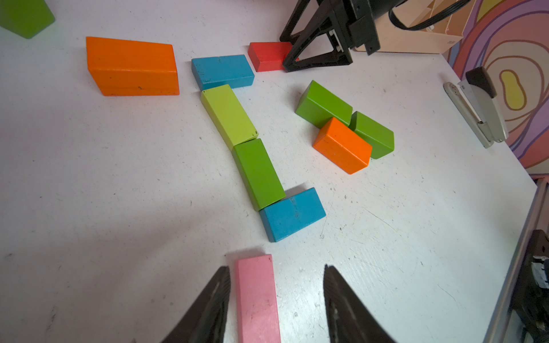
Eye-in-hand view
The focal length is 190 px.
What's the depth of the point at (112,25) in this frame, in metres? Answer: 0.188 m.
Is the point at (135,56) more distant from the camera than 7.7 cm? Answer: Yep.
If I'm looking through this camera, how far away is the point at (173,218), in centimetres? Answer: 15.3 cm.
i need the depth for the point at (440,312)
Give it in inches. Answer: 8.6 in.
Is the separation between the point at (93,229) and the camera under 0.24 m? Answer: Yep.
